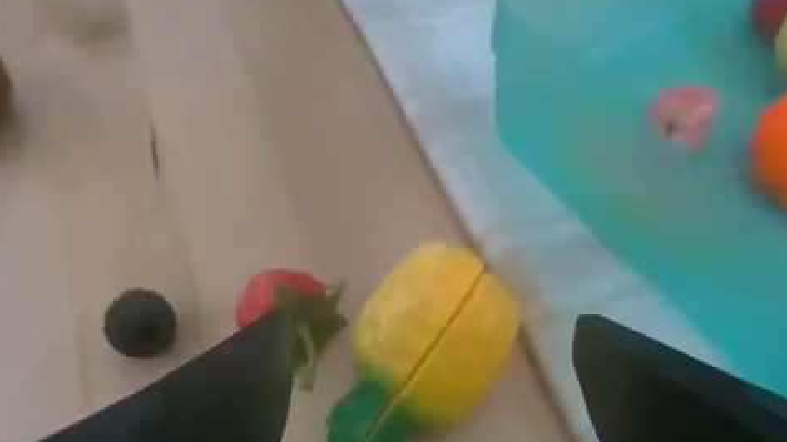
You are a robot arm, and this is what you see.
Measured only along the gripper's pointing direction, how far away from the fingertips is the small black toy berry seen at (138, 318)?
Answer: 6.8 cm
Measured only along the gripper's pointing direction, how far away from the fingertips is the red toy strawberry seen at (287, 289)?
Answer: 7.0 cm
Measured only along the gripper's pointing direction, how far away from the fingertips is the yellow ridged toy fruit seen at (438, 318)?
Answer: 4.5 cm
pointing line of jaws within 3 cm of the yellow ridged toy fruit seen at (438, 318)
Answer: yes
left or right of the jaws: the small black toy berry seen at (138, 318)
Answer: left
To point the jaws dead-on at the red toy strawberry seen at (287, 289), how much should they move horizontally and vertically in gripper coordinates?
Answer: left by 4.6 cm, then down by 2.1 cm
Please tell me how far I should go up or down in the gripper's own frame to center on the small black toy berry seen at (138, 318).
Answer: down by 3.1 cm
